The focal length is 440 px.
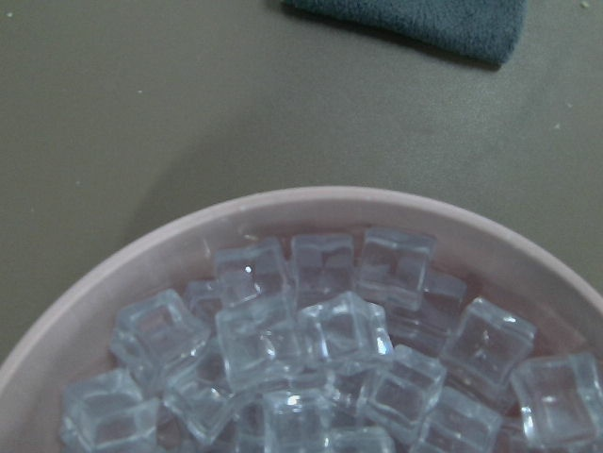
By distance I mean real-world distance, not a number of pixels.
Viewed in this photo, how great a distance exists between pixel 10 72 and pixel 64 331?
0.14m

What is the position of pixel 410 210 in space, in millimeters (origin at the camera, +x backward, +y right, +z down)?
(-172, 42, -6)

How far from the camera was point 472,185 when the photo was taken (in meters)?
0.22

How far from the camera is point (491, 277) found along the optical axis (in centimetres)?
17.0

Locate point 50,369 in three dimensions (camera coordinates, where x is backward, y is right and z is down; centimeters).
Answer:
(-14.0, -8.2, 4.7)

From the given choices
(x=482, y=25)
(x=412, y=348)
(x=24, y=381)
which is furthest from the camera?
(x=482, y=25)

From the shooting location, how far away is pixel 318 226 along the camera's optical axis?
168 mm

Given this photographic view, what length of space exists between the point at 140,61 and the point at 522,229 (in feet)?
0.68

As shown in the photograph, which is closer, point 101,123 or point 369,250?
point 369,250

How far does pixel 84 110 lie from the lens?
21.2cm

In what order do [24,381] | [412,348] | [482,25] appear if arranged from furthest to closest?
[482,25]
[412,348]
[24,381]

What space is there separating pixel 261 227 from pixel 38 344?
0.08 meters

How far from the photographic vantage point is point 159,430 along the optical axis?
0.14m

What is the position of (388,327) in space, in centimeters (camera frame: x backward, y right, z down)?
(-16.2, 3.2, 3.8)

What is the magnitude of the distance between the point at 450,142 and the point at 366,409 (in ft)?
0.45

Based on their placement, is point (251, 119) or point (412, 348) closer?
point (412, 348)

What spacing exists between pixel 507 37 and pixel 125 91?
0.615 feet

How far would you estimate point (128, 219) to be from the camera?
0.685 ft

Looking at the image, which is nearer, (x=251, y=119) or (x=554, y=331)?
(x=554, y=331)

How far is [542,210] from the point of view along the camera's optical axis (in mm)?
218

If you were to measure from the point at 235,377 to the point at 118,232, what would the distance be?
102mm

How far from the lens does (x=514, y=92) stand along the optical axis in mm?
222

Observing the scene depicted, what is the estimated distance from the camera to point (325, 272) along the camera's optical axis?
0.528ft
